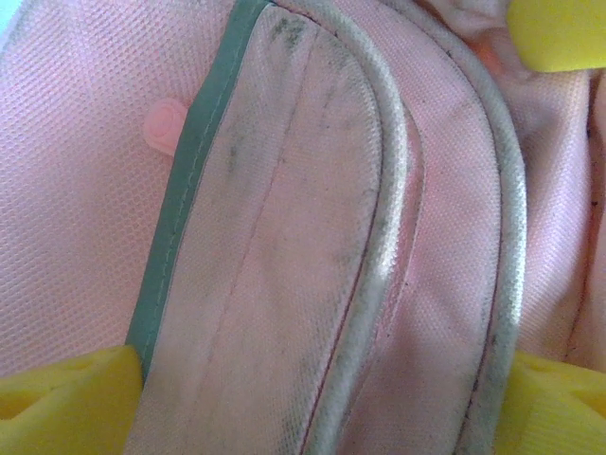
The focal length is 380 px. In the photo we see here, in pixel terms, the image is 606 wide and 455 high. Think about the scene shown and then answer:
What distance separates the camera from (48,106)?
4.26 inches

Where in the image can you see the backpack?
[284, 237]

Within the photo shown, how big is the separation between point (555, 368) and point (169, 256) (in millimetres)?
95

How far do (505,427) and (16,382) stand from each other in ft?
0.336

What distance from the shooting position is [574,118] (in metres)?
0.089

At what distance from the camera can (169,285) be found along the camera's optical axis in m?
0.102

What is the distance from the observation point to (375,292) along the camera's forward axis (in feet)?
0.247

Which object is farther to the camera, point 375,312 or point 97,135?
point 97,135

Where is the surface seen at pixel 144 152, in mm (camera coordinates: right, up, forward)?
(-46, 23, 109)

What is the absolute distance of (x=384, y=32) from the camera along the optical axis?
0.393 ft

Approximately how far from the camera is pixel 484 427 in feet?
0.265

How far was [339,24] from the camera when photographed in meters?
0.106

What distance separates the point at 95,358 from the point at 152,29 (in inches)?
3.49

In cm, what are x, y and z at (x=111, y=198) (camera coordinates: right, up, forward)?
(-5.6, 0.9, 10.9)

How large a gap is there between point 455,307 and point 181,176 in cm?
7.8

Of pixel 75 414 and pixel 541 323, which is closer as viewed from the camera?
pixel 75 414

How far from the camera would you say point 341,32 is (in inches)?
4.15

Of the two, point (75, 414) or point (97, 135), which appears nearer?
point (75, 414)
